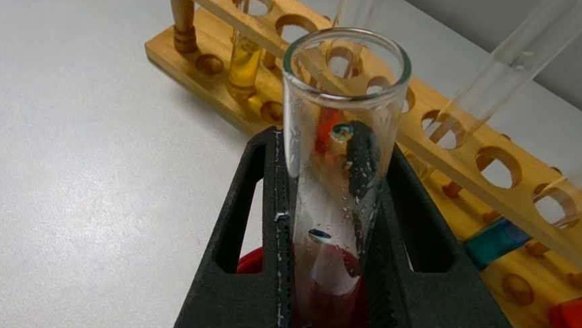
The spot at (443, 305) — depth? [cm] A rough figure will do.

8

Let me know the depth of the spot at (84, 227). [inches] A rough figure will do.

9

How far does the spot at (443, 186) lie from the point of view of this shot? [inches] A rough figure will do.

11

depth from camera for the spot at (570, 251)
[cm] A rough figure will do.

19

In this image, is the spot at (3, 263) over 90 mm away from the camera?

yes

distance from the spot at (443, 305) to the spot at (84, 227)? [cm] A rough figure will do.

21

